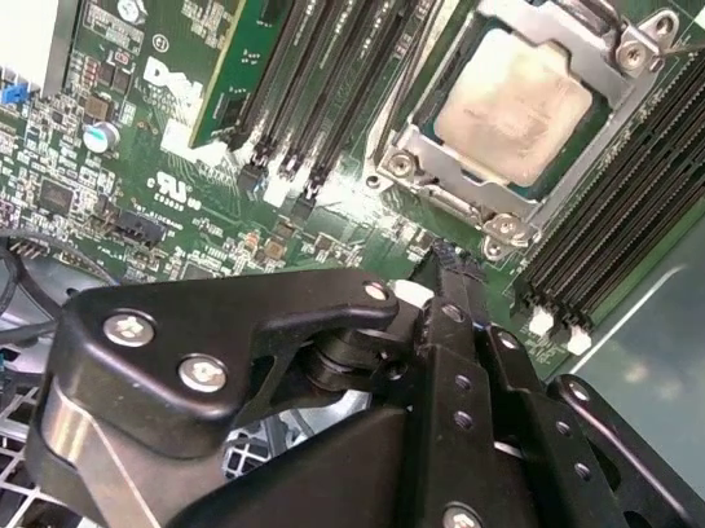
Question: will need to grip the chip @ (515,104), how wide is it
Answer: 43mm

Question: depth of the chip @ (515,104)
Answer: 170mm

